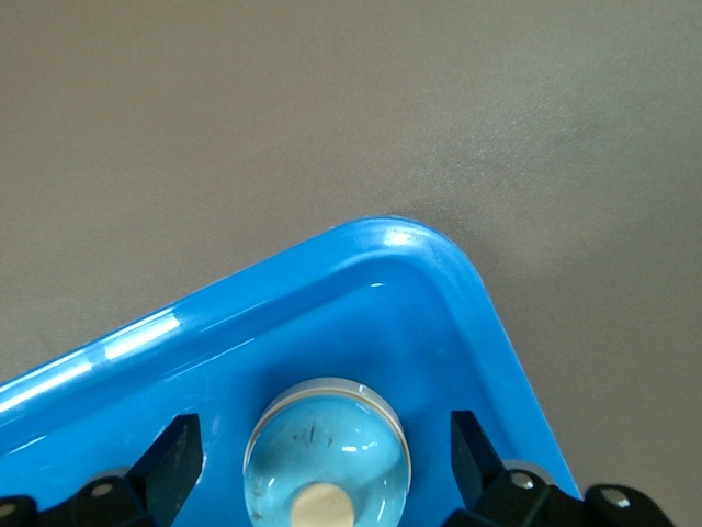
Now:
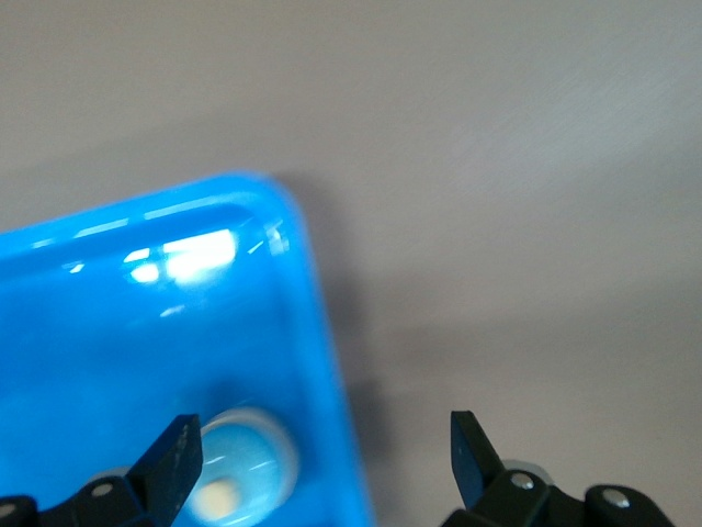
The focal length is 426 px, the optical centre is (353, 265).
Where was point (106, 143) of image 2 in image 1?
[125, 225]
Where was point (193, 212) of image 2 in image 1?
[304, 296]
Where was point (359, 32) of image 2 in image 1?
[463, 17]
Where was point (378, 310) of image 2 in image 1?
[569, 371]
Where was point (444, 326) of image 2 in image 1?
[660, 372]
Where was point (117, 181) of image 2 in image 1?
[151, 277]
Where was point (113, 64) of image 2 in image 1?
[119, 113]
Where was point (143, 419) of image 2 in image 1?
out of view
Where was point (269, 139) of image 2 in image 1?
[370, 175]
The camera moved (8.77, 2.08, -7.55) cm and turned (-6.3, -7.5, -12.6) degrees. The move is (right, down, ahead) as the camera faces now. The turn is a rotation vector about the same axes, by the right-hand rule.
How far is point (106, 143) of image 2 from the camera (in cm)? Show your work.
Same point in image 1: (125, 225)
Lens distortion: small
With the camera's turn undone = (125, 225) rotated by (6.3, 7.5, 12.6) degrees = (206, 140)
Disparity in x = 206 - 106 = 100 px
Pixels from centre = 206 - 353 = -147 px
Depth = (focal length * move right - pixels from centre * move ahead) / disparity = (426 * 8.77 - (-147) * (-7.55)) / 100 = (3736.02 - 1109.85) / 100 = 2626.17 / 100 = 26.3 cm
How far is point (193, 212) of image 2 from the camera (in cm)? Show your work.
Same point in image 1: (304, 296)
Lens distortion: small
With the camera's turn undone = (304, 296) rotated by (6.3, 7.5, 12.6) degrees = (359, 244)
Disparity in x = 359 - 193 = 166 px
Pixels from centre = 359 - 353 = 6 px
Depth = (focal length * move right - pixels from centre * move ahead) / disparity = (426 * 8.77 - 6 * (-7.55)) / 166 = (3736.02 - (-45.3)) / 166 = 3781.32 / 166 = 22.8 cm
